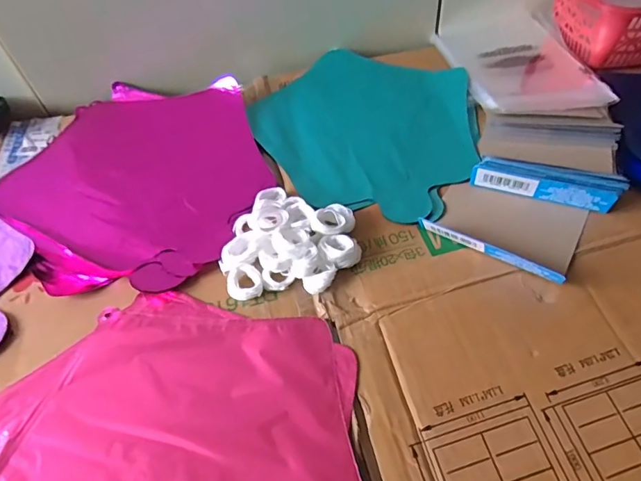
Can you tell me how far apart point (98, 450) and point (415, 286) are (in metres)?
0.233

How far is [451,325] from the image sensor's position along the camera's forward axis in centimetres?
32.9

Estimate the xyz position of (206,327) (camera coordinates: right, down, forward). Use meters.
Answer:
(-0.081, 0.062, 0.346)

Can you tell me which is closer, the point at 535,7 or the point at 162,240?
the point at 162,240

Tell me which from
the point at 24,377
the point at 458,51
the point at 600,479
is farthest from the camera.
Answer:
the point at 458,51

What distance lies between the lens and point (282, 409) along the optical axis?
0.305m

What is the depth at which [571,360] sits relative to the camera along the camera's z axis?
309 mm

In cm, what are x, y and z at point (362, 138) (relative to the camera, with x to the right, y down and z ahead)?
(4.2, -10.1, 46.5)

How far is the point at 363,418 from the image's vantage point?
0.299 m

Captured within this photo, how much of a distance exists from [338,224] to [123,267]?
17.4 cm

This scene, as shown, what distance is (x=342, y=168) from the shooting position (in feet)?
1.440

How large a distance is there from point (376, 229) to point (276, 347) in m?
0.128

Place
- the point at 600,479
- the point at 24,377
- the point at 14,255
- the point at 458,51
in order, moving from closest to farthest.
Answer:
the point at 600,479 < the point at 24,377 < the point at 14,255 < the point at 458,51

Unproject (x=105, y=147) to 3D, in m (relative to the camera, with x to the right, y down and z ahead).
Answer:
(-0.215, -0.094, 0.495)

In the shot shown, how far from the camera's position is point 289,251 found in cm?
35.8

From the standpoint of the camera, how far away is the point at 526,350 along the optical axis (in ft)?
1.037

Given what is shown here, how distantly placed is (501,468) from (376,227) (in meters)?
0.197

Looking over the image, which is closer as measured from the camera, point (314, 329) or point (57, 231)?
point (314, 329)

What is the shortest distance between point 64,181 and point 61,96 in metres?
0.129

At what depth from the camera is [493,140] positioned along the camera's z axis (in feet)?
1.465

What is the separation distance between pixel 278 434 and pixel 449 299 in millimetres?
151

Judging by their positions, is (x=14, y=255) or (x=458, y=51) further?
(x=458, y=51)

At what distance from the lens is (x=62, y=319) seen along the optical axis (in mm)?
366
